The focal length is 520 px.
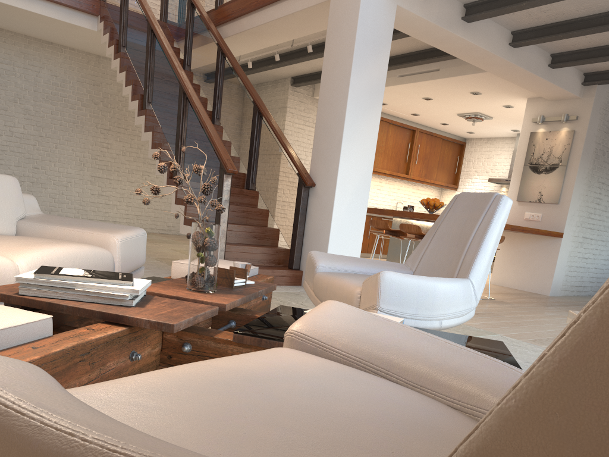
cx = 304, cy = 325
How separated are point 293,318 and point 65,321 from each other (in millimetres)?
878

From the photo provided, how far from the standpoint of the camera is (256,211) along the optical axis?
5741 millimetres

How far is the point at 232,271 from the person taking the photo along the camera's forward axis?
2.30 m

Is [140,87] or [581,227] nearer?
[140,87]

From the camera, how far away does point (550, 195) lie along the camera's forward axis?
24.6ft

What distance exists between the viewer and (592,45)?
19.8 feet

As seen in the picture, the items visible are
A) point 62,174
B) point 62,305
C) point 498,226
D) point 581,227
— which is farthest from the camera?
point 62,174

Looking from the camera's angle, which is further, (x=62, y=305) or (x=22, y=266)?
(x=22, y=266)

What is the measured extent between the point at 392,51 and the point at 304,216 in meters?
3.45

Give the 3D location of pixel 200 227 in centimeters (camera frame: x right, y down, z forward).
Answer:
(-41, -39, 204)

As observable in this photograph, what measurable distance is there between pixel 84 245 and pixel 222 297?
1.24 metres

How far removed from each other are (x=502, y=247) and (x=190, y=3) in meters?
5.72

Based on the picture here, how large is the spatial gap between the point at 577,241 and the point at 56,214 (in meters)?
8.40

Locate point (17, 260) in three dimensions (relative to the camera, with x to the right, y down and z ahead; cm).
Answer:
(-133, -30, 240)

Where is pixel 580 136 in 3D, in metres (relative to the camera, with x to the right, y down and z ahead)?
(3.82, -2.61, 7.18)

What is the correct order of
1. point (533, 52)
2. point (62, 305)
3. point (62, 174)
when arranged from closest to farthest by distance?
point (62, 305), point (533, 52), point (62, 174)

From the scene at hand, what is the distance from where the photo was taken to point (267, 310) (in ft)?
10.3

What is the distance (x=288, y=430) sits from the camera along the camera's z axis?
788 millimetres

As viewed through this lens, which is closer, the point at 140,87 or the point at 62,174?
the point at 140,87

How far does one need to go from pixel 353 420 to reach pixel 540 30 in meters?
6.42

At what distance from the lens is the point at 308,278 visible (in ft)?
10.7

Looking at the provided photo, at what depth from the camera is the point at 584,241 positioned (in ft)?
25.7

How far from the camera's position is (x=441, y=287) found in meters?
2.59
